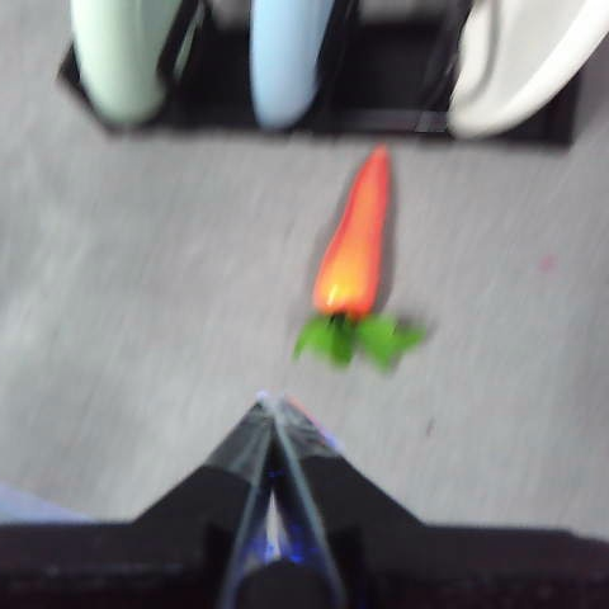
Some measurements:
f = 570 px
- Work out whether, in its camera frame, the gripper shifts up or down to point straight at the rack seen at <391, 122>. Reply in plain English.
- Up, in the camera frame.
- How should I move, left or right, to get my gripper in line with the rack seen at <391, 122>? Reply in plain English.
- Should be right.
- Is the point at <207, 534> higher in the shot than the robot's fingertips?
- No.
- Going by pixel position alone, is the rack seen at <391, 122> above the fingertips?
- Yes.
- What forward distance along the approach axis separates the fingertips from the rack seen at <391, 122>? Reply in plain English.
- Something like 13.1in.
